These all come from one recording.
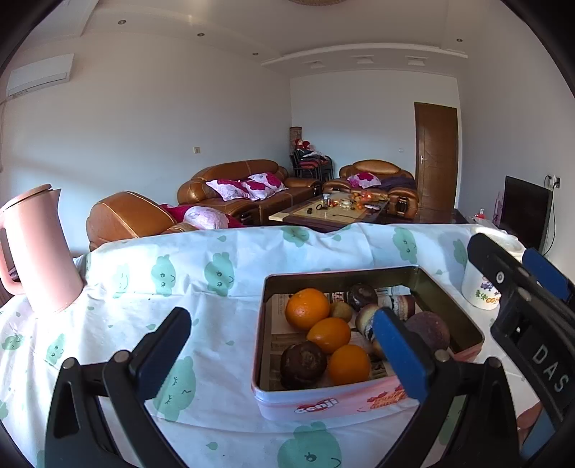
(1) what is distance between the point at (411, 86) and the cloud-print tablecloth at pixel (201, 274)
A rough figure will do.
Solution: I get 4.7 metres.
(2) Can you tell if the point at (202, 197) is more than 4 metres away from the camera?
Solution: No
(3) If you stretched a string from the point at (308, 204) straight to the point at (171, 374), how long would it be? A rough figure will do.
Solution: Around 2.0 metres.
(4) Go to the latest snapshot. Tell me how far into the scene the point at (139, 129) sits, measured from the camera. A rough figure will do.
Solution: Maybe 1.8 metres.
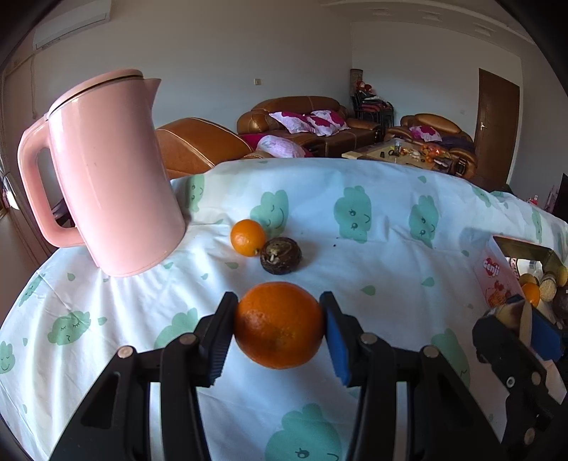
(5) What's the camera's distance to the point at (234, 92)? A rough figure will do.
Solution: The point at (234, 92) sits about 2.0 metres away.
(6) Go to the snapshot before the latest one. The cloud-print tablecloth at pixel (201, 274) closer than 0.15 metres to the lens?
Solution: No
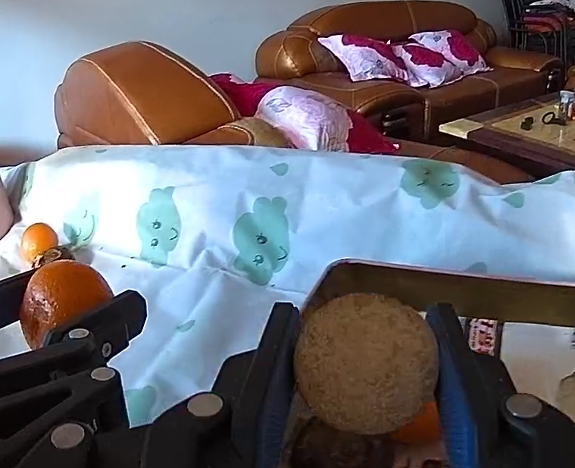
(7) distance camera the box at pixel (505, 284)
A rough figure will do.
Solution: Its depth is about 0.2 metres.
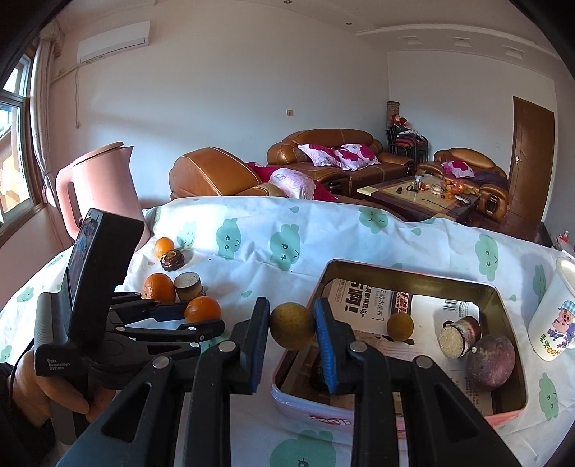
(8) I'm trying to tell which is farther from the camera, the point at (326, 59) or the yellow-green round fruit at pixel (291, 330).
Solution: The point at (326, 59) is further away.
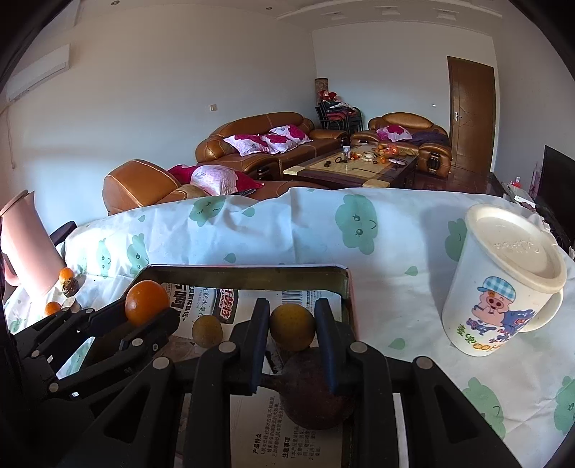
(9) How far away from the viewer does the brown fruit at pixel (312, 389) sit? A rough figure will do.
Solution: It's 0.1 metres away.
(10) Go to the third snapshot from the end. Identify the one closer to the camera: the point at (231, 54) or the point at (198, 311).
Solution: That would be the point at (198, 311).
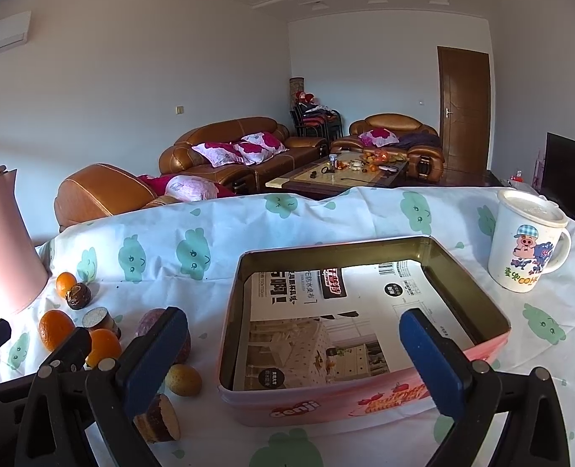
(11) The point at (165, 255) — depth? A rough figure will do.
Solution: It's about 0.3 metres away.
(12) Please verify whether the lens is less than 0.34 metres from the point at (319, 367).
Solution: Yes
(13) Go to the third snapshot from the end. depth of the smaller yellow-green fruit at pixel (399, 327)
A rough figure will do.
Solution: 0.2 metres from the camera.
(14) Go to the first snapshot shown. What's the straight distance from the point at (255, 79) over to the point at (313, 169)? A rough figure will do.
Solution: My estimate is 2.0 metres.
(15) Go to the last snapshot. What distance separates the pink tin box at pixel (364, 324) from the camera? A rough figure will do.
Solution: 0.2 metres, roughly.
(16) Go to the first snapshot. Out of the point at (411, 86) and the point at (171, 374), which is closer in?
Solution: The point at (171, 374).
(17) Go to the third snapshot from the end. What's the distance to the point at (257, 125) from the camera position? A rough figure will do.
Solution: The depth is 2.3 metres.
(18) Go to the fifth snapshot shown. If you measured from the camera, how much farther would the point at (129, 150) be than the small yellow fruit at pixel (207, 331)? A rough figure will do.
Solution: About 1.5 metres.
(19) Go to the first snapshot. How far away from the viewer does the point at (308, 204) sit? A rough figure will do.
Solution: Maybe 2.1 metres.
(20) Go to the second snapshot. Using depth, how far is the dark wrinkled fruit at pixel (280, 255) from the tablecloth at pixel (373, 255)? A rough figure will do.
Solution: roughly 0.1 metres
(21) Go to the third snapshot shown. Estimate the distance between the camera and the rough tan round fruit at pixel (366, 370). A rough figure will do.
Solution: Around 0.1 metres.
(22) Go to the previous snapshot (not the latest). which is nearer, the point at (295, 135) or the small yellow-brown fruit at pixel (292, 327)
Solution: The small yellow-brown fruit at pixel (292, 327), I think.
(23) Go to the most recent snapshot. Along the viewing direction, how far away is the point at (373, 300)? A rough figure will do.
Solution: It's 0.2 metres away.
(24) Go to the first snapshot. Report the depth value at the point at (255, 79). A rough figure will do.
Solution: Around 3.1 metres.
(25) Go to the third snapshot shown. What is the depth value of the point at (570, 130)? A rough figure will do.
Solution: 1.5 metres or so.
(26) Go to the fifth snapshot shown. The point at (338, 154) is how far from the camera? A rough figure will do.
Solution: It's roughly 1.8 metres from the lens.
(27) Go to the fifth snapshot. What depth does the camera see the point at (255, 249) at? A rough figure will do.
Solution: About 0.2 metres from the camera.
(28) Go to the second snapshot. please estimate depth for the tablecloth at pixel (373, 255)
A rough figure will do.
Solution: 0.2 metres from the camera.
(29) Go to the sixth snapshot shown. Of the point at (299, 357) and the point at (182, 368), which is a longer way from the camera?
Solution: The point at (299, 357) is the farther one.
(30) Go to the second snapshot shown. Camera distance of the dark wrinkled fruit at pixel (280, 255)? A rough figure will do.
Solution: The camera is 0.2 metres from the dark wrinkled fruit at pixel (280, 255).
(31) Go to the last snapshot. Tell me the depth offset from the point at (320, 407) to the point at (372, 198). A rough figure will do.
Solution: 0.2 metres more distance.
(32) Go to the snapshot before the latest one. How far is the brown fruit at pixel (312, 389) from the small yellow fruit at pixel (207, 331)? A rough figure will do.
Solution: Straight line: 0.1 metres.
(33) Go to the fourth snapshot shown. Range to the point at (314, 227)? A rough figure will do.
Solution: Depth: 0.3 metres.
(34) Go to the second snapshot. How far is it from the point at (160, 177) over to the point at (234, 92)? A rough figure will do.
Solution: It comes to 2.5 metres.
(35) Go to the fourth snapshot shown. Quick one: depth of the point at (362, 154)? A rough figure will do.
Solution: It's roughly 2.7 metres from the lens.
